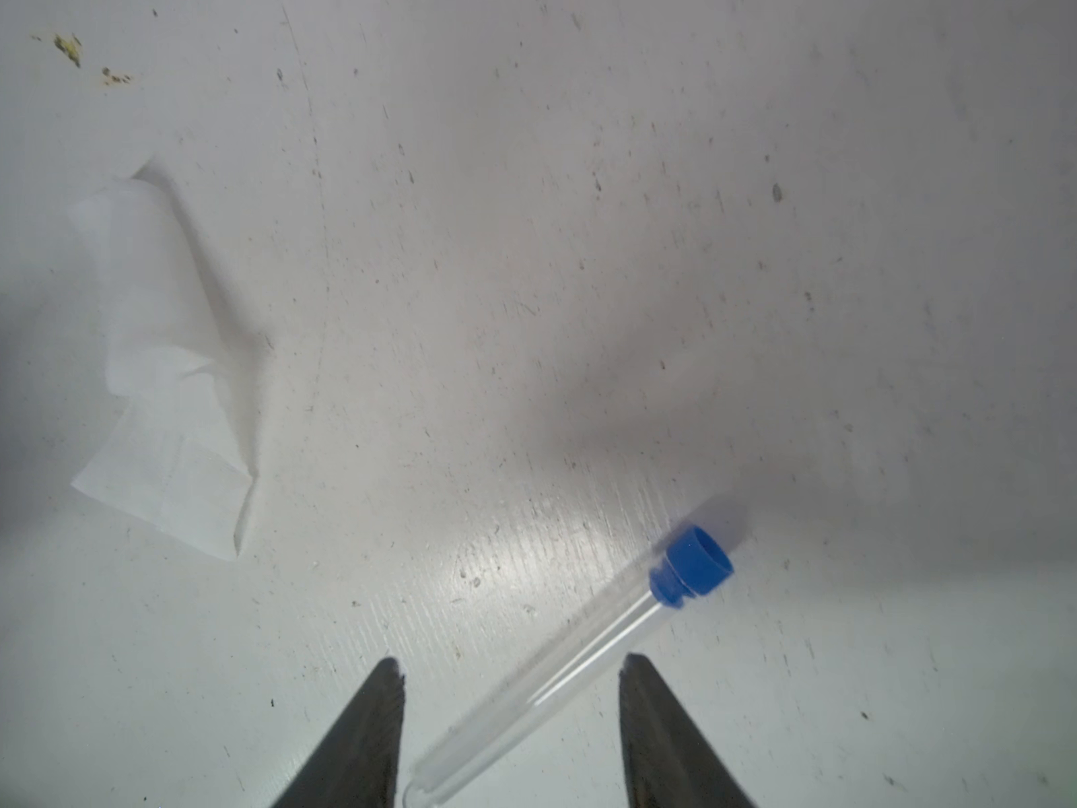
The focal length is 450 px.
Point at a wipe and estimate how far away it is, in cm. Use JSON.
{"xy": [170, 469], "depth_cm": 19.2}
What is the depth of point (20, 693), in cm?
27.2
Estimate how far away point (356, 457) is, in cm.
16.3
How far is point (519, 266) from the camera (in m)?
0.13
